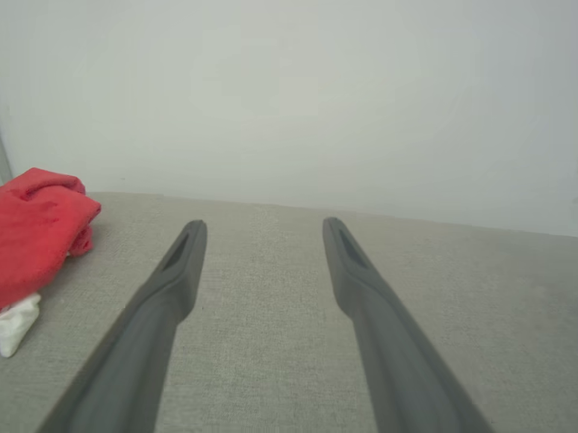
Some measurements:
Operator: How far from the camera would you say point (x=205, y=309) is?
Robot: ~268 mm
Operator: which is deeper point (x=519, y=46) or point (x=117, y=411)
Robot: Point (x=519, y=46)
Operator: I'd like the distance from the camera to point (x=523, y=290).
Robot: ~357 mm
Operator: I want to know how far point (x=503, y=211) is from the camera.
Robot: ~737 mm
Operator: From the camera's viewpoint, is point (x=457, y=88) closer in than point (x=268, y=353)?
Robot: No
